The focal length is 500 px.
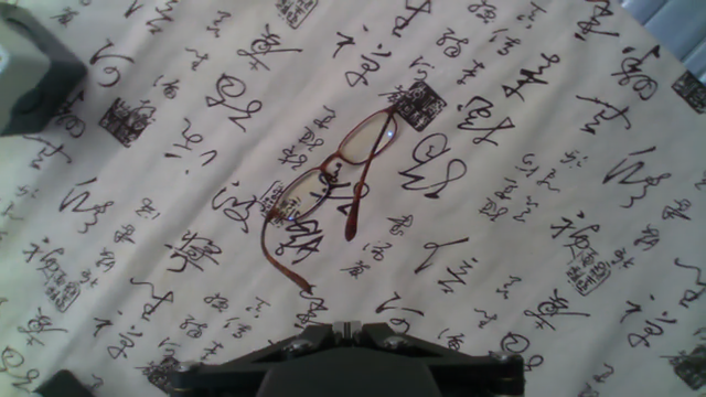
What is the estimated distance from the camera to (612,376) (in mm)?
399

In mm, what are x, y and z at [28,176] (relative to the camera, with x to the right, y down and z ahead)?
(-266, -13, 405)

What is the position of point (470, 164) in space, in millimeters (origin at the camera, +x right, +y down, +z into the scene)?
(87, -22, 378)

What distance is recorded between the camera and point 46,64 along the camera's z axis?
343mm

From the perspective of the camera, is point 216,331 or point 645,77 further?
point 216,331

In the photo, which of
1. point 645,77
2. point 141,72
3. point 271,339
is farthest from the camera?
point 271,339

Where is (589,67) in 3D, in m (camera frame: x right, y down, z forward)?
(0.168, -0.091, 0.361)

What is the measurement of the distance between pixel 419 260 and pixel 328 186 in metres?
0.093

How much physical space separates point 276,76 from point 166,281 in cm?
19.1

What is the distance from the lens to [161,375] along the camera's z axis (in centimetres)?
42.6

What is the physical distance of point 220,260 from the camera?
1.334 feet

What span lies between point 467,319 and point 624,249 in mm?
131

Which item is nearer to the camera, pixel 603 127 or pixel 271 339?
pixel 603 127

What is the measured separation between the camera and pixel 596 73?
36.1 centimetres

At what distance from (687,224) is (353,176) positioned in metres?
0.254

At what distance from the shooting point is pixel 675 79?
0.358 meters

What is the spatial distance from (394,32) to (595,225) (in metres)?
0.210

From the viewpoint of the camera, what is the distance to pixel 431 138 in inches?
14.89

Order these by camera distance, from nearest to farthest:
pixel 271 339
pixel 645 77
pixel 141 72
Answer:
1. pixel 645 77
2. pixel 141 72
3. pixel 271 339

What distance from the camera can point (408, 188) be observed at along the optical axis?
38.5 centimetres

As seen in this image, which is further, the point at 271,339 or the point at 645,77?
the point at 271,339

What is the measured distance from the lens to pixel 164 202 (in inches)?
15.80

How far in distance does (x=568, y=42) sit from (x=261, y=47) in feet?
0.733
